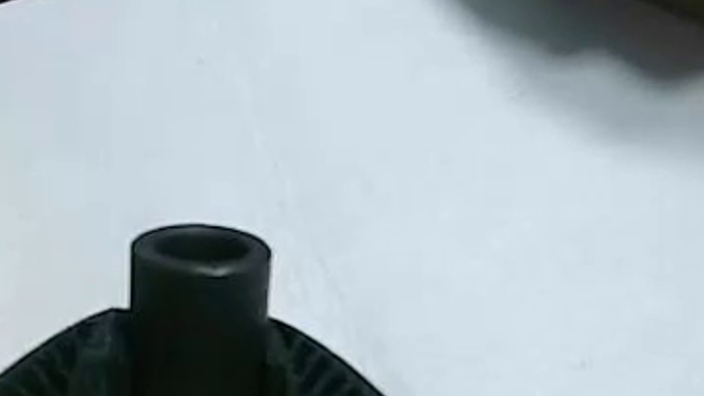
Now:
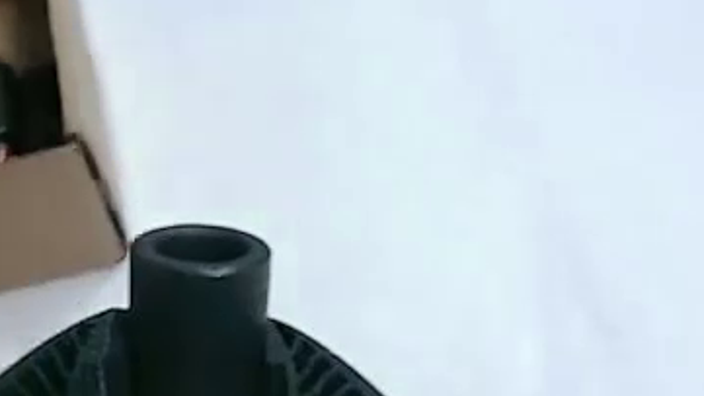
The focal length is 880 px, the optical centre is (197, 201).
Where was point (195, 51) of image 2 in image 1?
[47, 188]
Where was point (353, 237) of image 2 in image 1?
hidden
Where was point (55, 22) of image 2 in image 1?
out of view
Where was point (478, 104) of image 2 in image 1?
[301, 216]
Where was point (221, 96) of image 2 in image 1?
[73, 230]
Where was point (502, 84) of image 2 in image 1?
[319, 196]
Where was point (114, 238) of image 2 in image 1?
out of view
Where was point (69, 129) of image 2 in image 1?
out of view
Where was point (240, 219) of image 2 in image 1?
hidden
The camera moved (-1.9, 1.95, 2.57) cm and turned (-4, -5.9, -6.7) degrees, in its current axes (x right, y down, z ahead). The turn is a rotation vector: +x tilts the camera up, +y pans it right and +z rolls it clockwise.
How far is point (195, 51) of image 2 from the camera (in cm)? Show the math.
Same point in image 1: (47, 188)
Lens distortion: small
Corrected for the turn = (47, 188) rotated by (4, 5.9, 6.7) degrees = (144, 115)
Parallax in y = 115 - 51 = 64 px
Pixels from centre = 115 - 201 = -86 px
Depth = (focal length * move down - pixels from centre * move ahead) / parallax = (880 * 1.95 - (-86) * 2.57) / 64 = (1716 - (-221.02)) / 64 = 1937.02 / 64 = 30.3 cm
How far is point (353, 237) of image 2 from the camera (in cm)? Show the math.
Same point in image 1: hidden, so can't triangulate
Depth ~ 24.5 cm
